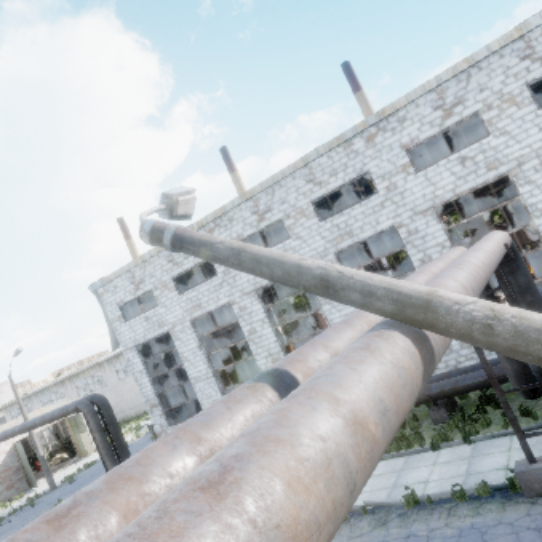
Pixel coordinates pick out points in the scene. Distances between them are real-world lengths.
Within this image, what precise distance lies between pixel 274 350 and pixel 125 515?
912 inches

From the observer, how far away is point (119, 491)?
249 cm

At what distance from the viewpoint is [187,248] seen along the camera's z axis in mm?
4877

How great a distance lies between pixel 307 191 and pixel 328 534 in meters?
22.0

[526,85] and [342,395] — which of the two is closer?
[342,395]

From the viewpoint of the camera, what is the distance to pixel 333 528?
209 cm

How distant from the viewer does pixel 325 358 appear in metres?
4.79

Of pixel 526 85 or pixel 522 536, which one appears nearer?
pixel 522 536

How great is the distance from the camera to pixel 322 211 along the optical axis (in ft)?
128

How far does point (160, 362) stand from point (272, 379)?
29.1m

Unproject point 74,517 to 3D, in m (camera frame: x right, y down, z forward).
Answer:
(-0.92, 1.14, 2.27)

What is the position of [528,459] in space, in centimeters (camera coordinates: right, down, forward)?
(540, 404, 1151)

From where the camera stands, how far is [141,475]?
8.67 feet

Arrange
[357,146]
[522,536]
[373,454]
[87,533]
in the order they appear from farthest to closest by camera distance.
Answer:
[357,146] > [522,536] > [373,454] > [87,533]

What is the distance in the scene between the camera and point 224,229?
25679 millimetres

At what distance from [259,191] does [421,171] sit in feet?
23.4

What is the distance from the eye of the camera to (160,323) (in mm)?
28368

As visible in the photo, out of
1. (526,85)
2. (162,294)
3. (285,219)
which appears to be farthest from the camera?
(162,294)

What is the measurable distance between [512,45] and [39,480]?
4475cm

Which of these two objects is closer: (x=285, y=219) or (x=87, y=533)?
(x=87, y=533)

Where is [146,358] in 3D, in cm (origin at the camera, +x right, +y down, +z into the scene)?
(-771, 539, 3039)

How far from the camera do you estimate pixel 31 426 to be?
28.0 meters

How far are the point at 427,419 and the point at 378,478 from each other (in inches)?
166
